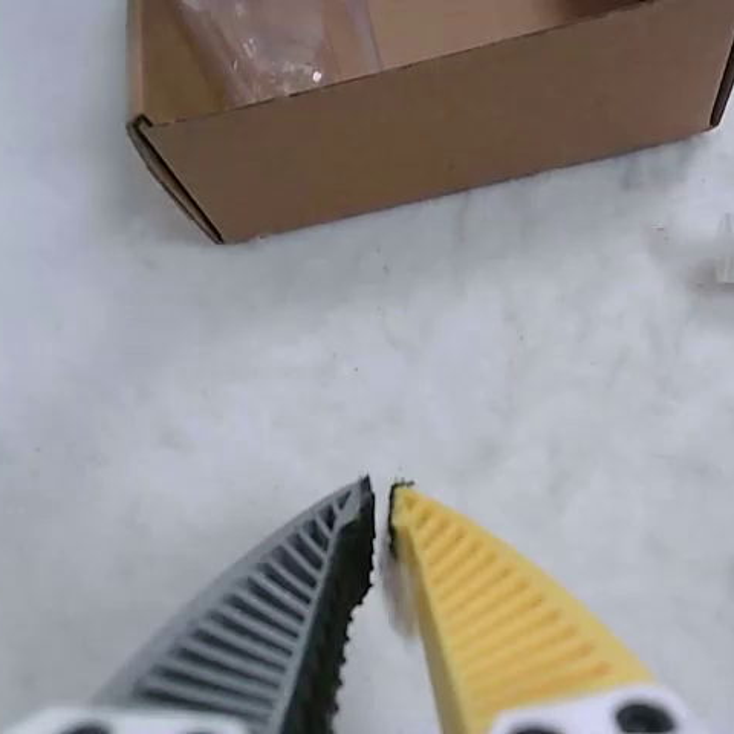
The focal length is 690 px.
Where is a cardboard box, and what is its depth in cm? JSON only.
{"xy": [450, 138], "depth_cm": 19.1}
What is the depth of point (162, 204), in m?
0.231
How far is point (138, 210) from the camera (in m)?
0.231
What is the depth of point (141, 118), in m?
0.174
